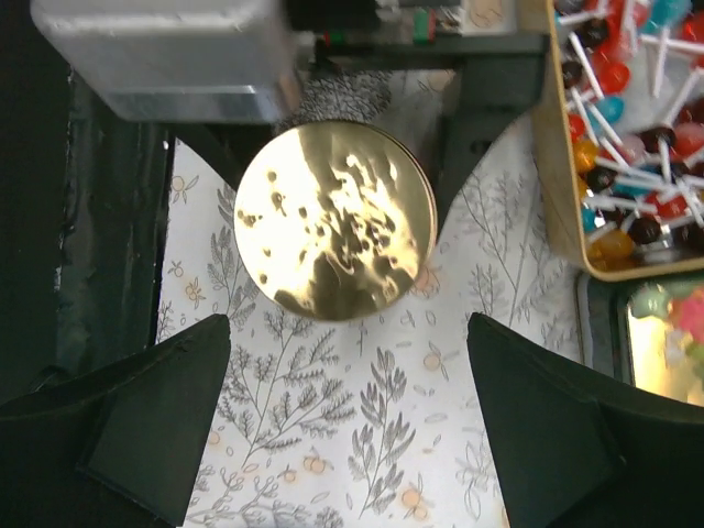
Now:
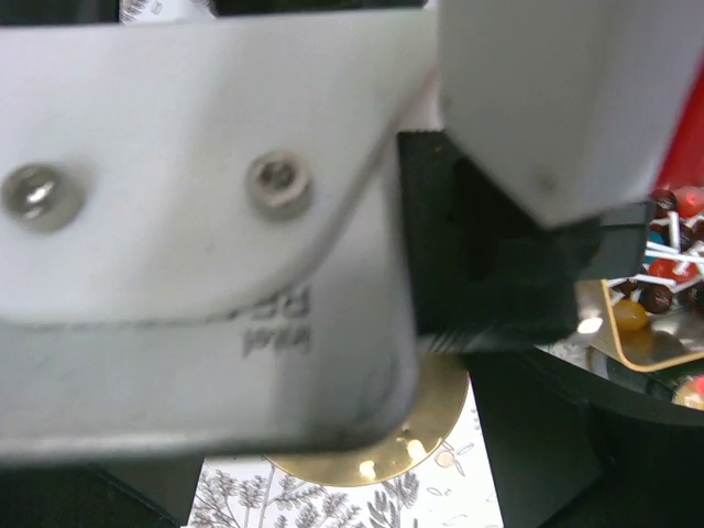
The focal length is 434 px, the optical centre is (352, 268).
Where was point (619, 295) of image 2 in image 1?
[610, 224]
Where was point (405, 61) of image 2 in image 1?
out of view
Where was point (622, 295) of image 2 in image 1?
[613, 225]
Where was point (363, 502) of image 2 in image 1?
[356, 389]
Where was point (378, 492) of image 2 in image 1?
[371, 382]
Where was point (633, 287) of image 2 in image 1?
[623, 218]
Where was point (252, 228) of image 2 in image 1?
out of view
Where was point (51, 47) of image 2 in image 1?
out of view
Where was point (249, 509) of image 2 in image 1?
[260, 381]
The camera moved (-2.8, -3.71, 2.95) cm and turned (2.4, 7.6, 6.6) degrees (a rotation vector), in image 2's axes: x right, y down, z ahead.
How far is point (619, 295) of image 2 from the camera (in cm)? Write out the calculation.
In image 1: (610, 224)
Lens distortion: small
Corrected for the turn = (610, 224) rotated by (-2.4, -7.6, -6.6) degrees = (531, 220)
Parallax in x = 531 - 619 = -88 px
Pixels from centre = 531 - 352 = 179 px
Depth = (focal length · move right - pixels from centre · move ahead) / parallax = (434 · (-2.8) - 179 · 2.95) / (-88) = (-1215.2 - 528.05) / (-88) = -1743.25 / (-88) = 19.8 cm
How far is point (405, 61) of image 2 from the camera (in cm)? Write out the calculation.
In image 1: out of view, so can't triangulate
Depth ≈ 3.9 cm
